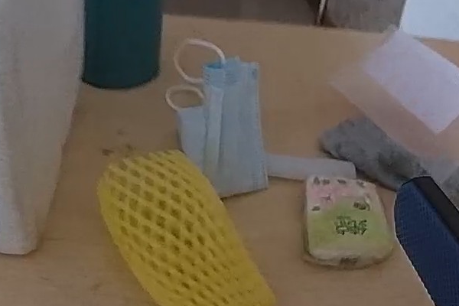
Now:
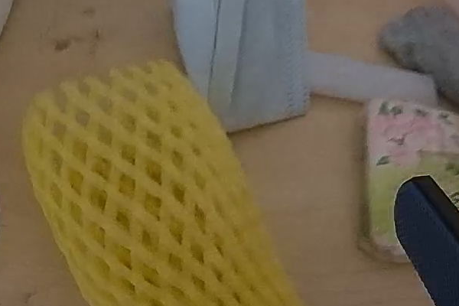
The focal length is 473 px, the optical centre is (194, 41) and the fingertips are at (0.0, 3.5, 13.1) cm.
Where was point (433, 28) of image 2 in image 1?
[354, 131]
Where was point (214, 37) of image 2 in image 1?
[204, 145]
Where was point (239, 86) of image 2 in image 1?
[221, 173]
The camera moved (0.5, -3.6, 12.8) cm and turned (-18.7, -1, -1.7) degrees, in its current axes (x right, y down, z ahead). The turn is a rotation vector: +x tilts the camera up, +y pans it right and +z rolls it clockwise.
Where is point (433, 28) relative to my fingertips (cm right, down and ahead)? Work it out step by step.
Match in image 1: (354, 131)
Lens distortion: too large to triangulate
Estimated depth ≈ 24.0 cm
Right of the camera ≈ 13.3 cm
Down from the camera ≈ -0.7 cm
From the fingertips = (right, down, depth) − fingertips = (13.3, -0.7, 24.0) − (0.0, 3.5, 13.1) = (13.3, -4.2, 10.9) cm
Between the fingers? no
